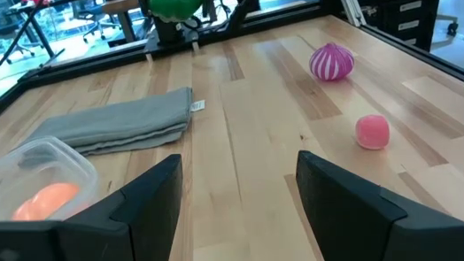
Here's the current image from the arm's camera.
You're trying to reach the grey cloth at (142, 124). Move left or right?
Left, judging by the image.
In the approach direction, what's the distance between the fingertips and the grey cloth?
Approximately 10.4 in.
